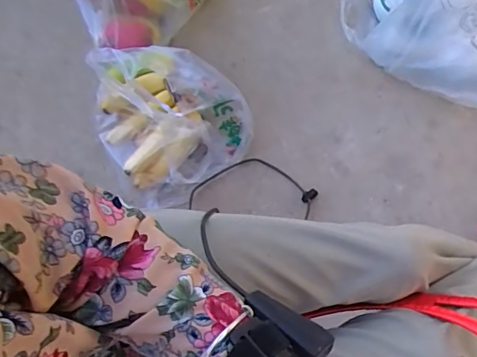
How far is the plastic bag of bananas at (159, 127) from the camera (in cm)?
85.5
